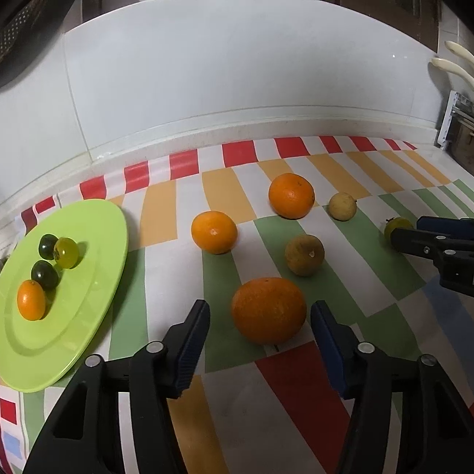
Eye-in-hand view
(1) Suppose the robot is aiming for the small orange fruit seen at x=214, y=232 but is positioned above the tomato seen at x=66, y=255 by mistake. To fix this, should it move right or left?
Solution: right
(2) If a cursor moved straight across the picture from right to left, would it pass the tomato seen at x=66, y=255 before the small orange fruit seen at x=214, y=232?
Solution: no
